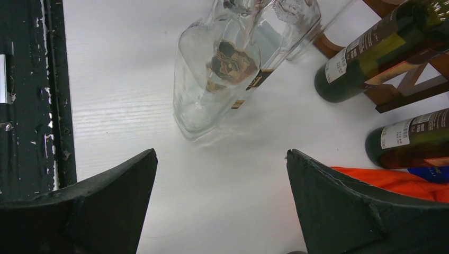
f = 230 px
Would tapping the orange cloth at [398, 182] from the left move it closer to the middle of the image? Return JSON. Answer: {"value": "no"}
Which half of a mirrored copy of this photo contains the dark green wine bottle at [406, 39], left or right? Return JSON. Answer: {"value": "left"}
